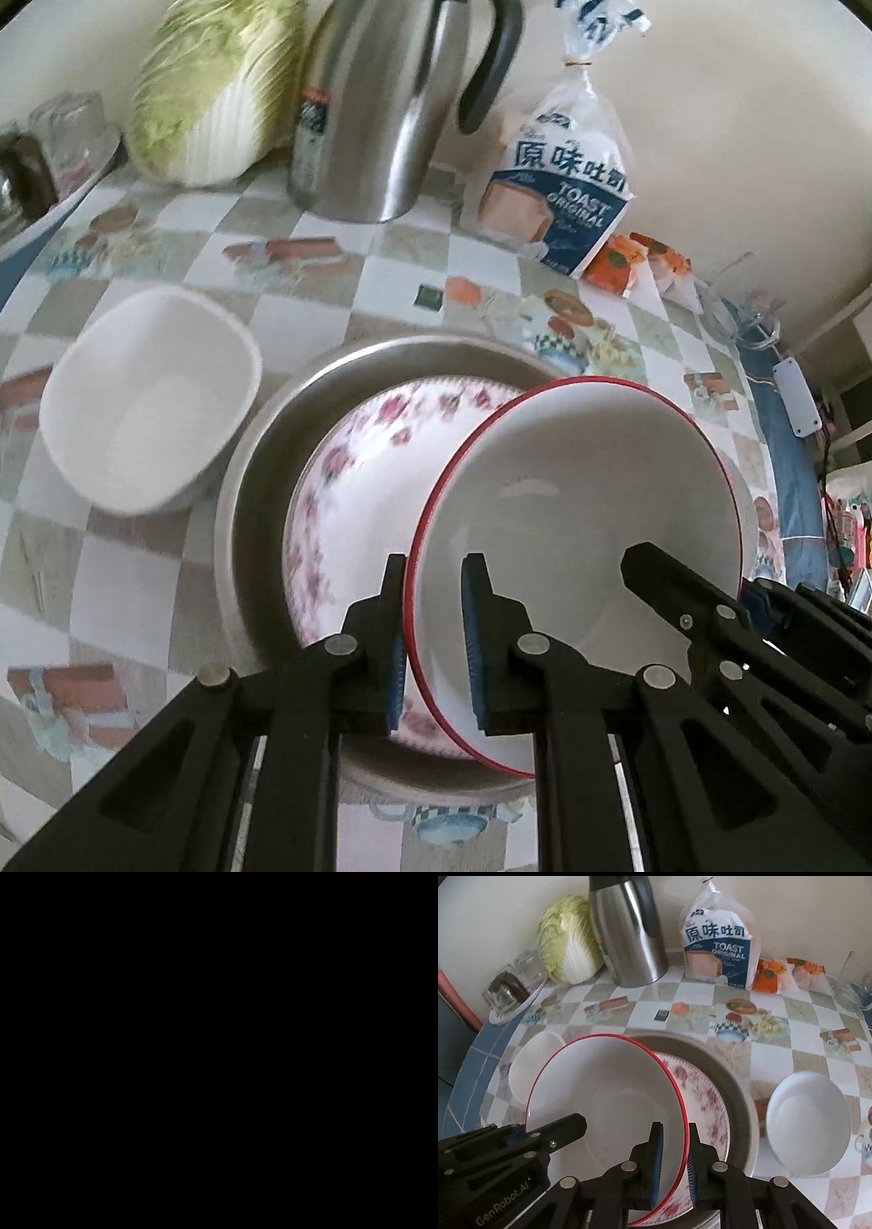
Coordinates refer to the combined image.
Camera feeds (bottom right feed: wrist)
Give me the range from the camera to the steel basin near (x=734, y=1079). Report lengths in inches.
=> 7.4 inches
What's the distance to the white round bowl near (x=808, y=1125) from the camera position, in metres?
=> 0.169 metres
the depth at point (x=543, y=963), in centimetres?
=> 36.4 centimetres
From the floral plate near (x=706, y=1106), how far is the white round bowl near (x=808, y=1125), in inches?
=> 5.1 inches
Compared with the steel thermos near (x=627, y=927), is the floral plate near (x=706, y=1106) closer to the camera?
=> Yes
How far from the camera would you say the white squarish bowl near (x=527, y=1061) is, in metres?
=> 0.284 metres
